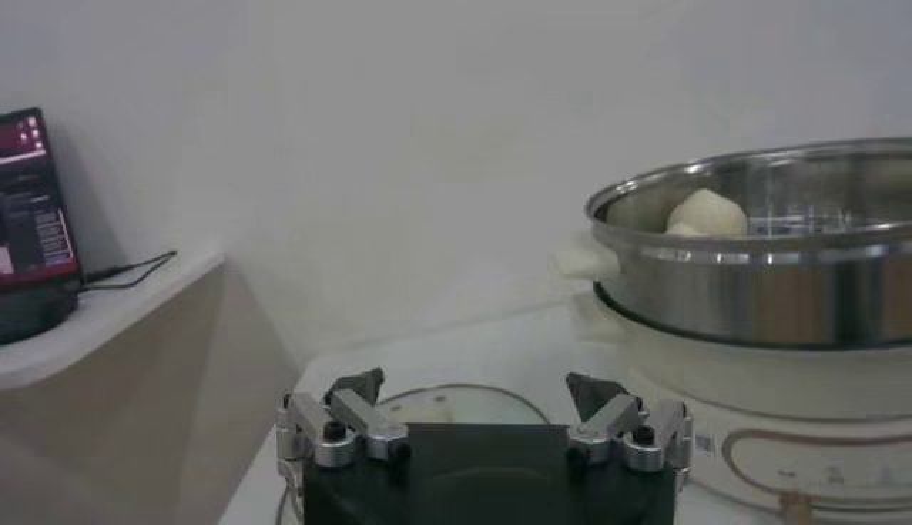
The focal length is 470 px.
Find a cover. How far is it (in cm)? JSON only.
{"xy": [456, 404], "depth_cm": 55.6}
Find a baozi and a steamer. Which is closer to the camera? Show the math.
Baozi: pixel (710, 214), depth ≈ 45.6 cm
Steamer: pixel (755, 270), depth ≈ 28.1 cm
Depths: 28.1 < 45.6
Answer: steamer
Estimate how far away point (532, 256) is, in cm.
72.1
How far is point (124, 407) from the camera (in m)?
0.800
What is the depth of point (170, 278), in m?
0.614
